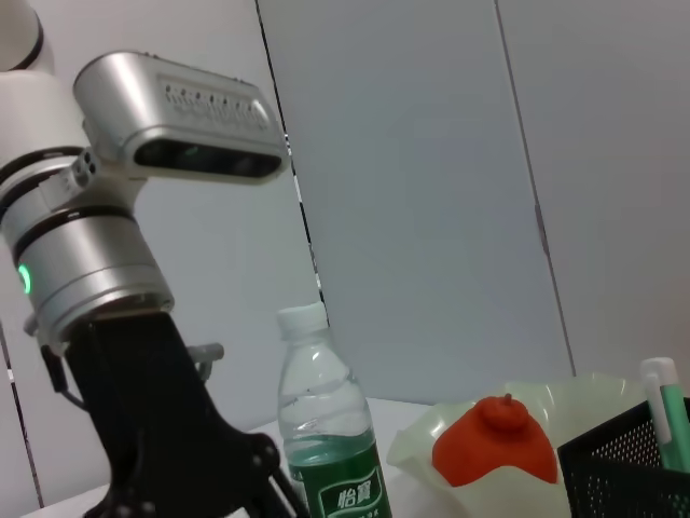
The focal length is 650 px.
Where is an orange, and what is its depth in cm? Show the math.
Location: (501, 442)
Opposite edges: (436, 441), (548, 438)
Apparent size = √((548 - 436)² + (441 - 438)²) = 112 px
Actual size ≈ 8.4 cm
Distance from the camera = focal length · actual size / apparent size = 650 · 8.4 / 112 = 48.8 cm
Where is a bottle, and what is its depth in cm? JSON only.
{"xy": [322, 438], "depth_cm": 40.8}
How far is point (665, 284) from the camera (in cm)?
54.0
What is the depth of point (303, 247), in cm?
95.7
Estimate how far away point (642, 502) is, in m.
0.240
